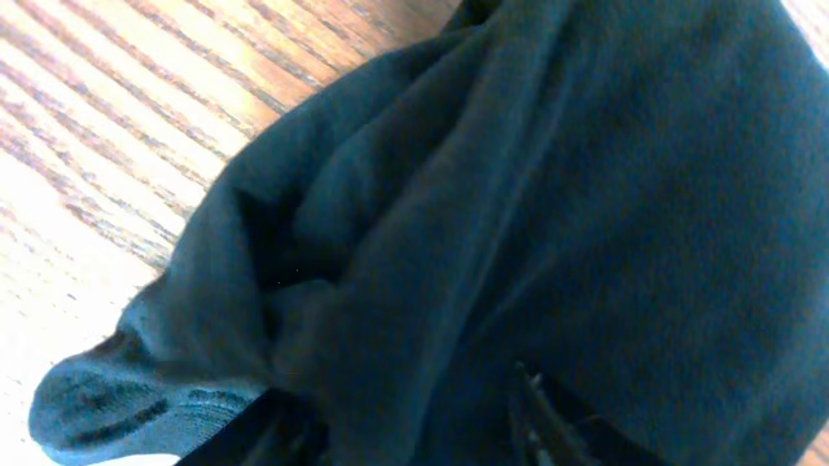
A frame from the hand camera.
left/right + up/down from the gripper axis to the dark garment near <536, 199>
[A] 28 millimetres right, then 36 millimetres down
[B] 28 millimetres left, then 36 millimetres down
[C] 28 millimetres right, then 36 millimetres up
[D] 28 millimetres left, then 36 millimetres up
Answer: C
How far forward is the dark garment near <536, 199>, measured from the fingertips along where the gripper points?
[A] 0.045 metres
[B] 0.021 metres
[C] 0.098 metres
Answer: B
